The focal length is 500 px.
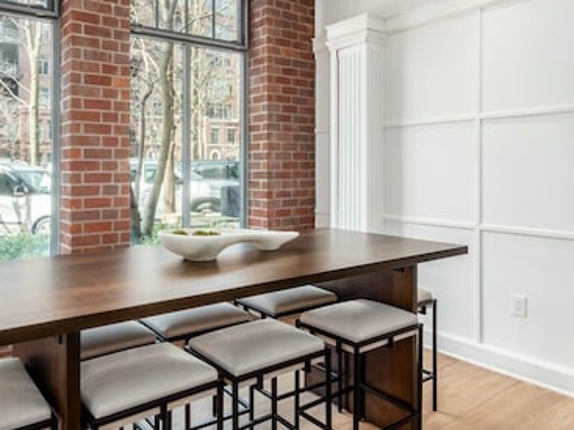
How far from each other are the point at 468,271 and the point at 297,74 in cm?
204

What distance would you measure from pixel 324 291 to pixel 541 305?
1360mm

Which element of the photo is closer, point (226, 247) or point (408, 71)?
point (226, 247)

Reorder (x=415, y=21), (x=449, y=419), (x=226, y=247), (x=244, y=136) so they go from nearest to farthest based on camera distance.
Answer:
(x=226, y=247), (x=449, y=419), (x=415, y=21), (x=244, y=136)

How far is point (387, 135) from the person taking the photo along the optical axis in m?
3.92

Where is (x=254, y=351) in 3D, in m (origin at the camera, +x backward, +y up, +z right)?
(-1.87, -0.49, -0.13)

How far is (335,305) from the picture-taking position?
8.05 feet

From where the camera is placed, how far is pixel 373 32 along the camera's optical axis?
12.2 feet

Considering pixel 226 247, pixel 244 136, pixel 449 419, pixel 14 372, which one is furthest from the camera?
pixel 244 136

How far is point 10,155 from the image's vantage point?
115 inches

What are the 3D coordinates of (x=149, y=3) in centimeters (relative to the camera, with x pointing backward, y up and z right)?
(-351, 155, -101)

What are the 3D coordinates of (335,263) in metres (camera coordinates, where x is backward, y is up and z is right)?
(-2.03, -0.19, 0.18)

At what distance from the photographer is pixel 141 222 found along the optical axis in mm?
3591

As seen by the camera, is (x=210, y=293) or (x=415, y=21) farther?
(x=415, y=21)

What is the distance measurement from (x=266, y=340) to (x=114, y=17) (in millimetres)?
2314

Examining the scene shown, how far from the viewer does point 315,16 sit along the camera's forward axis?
4.33 meters

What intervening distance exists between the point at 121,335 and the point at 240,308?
65 centimetres

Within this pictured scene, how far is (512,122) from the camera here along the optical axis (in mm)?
3216

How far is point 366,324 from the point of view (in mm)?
2229

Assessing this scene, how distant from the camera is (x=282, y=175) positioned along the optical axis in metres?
4.23

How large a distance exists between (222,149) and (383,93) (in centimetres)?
132

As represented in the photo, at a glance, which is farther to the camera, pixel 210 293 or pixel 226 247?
pixel 226 247

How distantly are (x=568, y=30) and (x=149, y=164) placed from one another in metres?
2.72
